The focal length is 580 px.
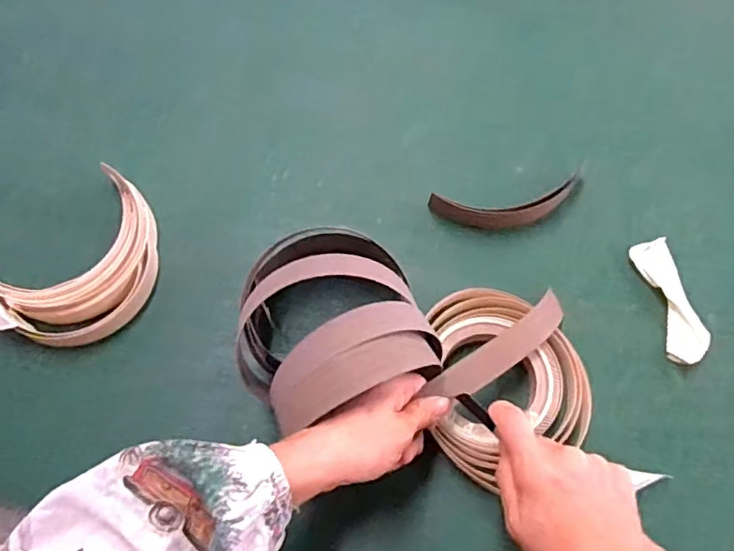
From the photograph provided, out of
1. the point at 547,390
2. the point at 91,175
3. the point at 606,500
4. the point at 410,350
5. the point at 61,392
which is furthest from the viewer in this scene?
the point at 91,175

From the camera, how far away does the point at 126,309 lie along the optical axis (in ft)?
1.713

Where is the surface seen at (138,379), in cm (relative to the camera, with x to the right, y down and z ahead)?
(-20.4, 9.3, 51.7)

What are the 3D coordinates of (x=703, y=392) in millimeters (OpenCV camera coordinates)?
(272, 94, 471)

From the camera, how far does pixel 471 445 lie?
449mm

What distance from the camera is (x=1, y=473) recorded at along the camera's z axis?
485 millimetres

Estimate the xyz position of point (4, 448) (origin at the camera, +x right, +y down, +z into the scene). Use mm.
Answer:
(-308, 147, 491)

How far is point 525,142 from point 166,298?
38.5cm

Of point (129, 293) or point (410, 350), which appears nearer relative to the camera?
point (410, 350)

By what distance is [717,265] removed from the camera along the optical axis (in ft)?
1.698

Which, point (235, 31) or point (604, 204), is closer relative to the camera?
point (604, 204)

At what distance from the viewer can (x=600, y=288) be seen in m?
0.512

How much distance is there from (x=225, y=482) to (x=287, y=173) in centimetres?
35.8

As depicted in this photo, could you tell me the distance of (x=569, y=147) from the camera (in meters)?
0.581

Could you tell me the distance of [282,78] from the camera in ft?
2.162

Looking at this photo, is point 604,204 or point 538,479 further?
point 604,204

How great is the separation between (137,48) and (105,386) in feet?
1.249

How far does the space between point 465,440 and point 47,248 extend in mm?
445

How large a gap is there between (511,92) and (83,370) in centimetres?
50.8

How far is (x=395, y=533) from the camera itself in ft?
1.451

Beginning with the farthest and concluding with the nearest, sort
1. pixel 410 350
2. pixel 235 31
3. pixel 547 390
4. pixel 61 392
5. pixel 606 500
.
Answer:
1. pixel 235 31
2. pixel 61 392
3. pixel 547 390
4. pixel 410 350
5. pixel 606 500

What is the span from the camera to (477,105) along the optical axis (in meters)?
0.620

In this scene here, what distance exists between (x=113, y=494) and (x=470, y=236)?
1.178 ft
